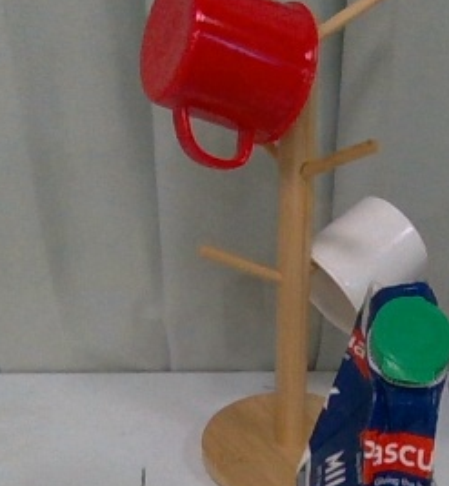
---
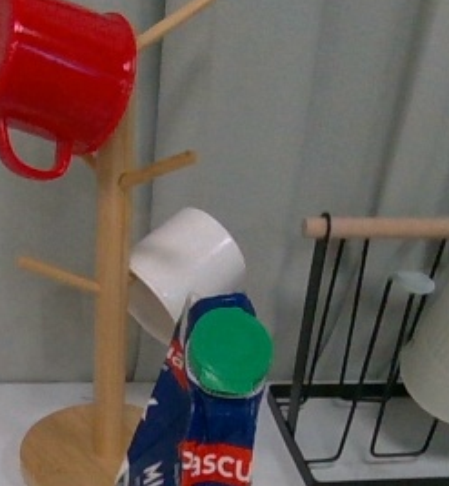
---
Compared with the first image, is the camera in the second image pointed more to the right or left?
right
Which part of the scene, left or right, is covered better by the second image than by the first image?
right
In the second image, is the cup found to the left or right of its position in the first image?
left
